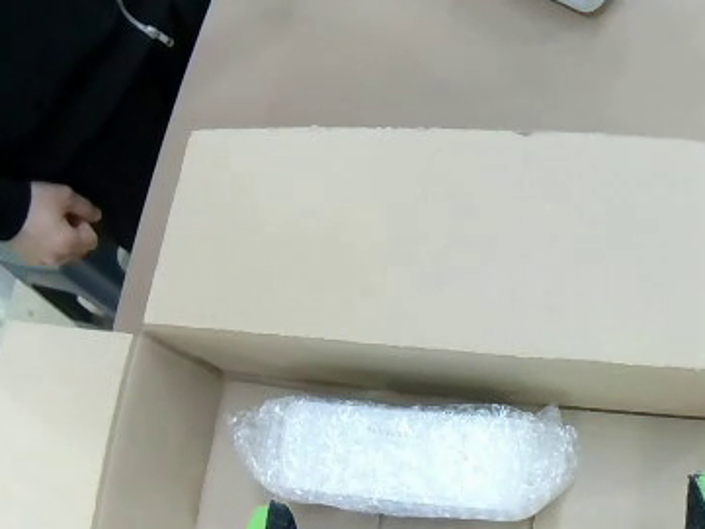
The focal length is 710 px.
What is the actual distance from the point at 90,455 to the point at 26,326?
10.4cm

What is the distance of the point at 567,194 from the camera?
340 mm

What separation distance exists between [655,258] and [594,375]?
6.5 centimetres

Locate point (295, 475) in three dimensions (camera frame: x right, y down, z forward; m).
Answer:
(-0.031, 0.108, 0.355)

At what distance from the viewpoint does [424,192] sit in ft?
1.190

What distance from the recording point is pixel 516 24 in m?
0.525

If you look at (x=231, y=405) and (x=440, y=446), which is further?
(x=231, y=405)

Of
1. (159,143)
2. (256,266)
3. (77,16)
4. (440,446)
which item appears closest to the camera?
(440,446)

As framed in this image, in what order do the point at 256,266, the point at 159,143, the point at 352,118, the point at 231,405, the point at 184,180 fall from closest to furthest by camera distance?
the point at 256,266
the point at 184,180
the point at 231,405
the point at 352,118
the point at 159,143

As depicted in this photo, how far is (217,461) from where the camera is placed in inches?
17.83

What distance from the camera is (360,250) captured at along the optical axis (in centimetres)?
36.2

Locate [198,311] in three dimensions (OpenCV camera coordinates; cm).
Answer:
(-8.4, 2.5, 37.8)

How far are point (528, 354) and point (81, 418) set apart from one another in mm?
250

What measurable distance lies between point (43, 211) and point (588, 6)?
551 millimetres

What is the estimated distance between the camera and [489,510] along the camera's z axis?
0.327m

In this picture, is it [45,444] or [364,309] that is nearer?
[364,309]

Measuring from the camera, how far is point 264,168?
396 mm

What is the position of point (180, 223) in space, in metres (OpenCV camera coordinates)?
(-0.099, -0.024, 0.401)

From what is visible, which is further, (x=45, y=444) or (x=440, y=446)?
(x=45, y=444)

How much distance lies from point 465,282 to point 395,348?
0.047 m

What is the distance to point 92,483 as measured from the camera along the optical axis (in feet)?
1.191

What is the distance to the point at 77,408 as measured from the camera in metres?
0.383

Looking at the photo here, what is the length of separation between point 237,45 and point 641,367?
446mm
